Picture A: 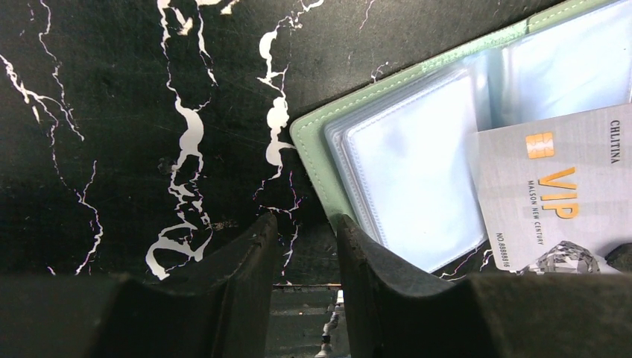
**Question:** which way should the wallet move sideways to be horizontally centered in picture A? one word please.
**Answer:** Left.

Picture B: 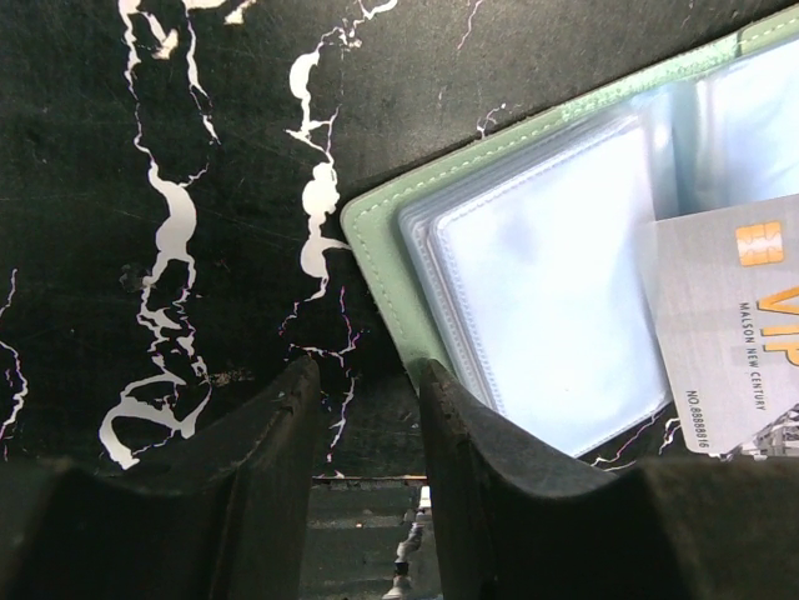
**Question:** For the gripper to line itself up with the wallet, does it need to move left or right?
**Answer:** Right.

